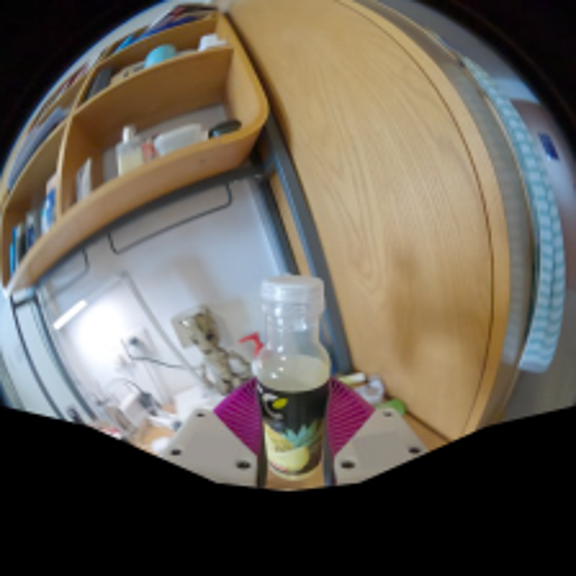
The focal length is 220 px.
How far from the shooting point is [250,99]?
303mm

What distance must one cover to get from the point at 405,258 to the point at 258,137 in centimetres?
38.6

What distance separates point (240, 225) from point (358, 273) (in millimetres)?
368

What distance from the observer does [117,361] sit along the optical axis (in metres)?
0.49

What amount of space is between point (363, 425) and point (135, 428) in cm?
64.1

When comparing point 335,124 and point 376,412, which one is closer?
point 376,412

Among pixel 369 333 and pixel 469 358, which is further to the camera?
pixel 369 333

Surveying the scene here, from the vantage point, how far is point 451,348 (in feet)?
0.65

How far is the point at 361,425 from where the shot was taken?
3.31 inches

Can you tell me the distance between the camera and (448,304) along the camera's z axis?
189mm

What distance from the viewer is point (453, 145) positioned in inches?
4.43

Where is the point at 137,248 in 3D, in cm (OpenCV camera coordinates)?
(-40.4, -10.3, 49.2)

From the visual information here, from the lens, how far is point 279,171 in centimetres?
38.2

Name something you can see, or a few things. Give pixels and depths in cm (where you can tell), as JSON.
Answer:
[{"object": "tall wooden cabinet panel", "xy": [387, 194], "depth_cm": 21.7}, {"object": "clear bottle", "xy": [294, 381]}]

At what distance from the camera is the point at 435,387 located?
23.4 centimetres

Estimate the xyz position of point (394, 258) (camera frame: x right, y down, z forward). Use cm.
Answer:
(12.7, -3.4, 24.8)

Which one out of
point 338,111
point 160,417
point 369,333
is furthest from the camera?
point 160,417

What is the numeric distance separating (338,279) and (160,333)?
16.46 inches
